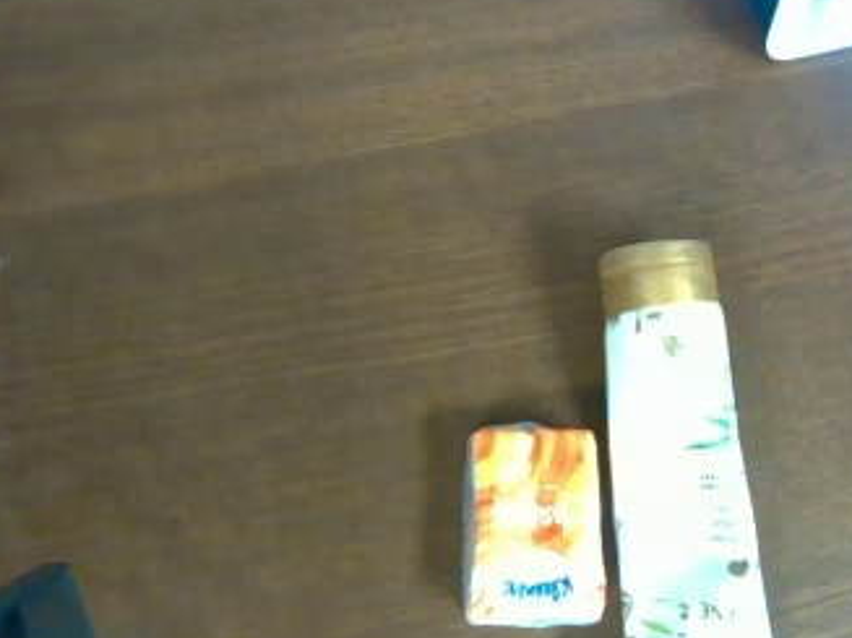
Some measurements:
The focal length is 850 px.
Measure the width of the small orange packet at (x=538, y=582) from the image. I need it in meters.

I'd put it at 0.053 m.

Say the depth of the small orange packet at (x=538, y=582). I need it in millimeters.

333 mm, roughly.

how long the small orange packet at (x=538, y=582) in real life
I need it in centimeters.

It's about 7.8 cm long.

